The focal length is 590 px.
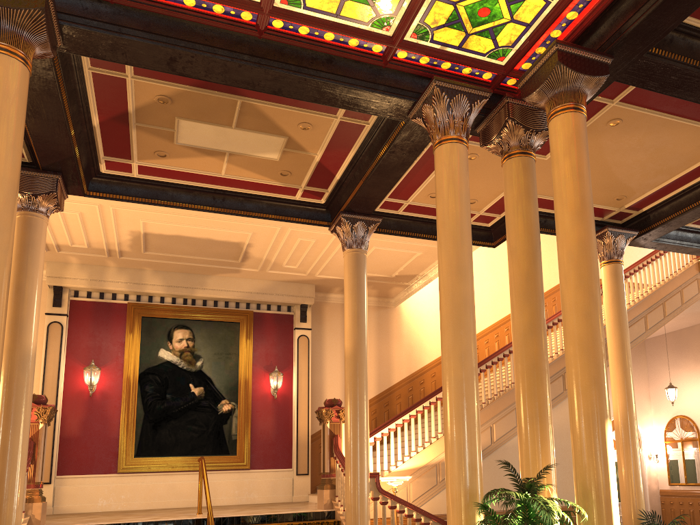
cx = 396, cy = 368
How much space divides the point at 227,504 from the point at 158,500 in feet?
4.34

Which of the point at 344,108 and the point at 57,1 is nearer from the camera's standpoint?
the point at 57,1

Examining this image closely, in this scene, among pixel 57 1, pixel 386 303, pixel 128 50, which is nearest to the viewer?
pixel 57 1

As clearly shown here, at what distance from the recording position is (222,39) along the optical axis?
216 inches

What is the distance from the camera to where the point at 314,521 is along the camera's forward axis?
9.00 meters

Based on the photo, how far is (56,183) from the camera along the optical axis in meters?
7.39

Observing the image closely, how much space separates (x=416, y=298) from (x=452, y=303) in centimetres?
938

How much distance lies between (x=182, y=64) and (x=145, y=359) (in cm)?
775

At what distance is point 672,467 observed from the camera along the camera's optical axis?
16.5 m

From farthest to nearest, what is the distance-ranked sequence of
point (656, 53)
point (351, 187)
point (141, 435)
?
1. point (141, 435)
2. point (351, 187)
3. point (656, 53)

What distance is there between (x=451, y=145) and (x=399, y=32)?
1.14 meters

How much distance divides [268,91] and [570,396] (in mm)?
4252

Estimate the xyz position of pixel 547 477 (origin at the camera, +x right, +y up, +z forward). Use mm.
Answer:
(1473, -1053, 5737)

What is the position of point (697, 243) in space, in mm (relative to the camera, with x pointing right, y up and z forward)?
(5421, 2273, 10774)

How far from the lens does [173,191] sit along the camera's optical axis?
843cm

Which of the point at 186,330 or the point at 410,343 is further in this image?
the point at 410,343

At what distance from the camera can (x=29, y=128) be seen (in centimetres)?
647

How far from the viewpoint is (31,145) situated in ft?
23.7

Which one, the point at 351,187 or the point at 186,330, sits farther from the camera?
the point at 186,330

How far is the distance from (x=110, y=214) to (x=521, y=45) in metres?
6.94

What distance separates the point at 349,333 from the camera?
28.6ft

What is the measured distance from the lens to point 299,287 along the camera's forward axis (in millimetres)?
13252

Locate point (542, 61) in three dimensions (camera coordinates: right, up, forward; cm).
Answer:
(133, 290, 561)
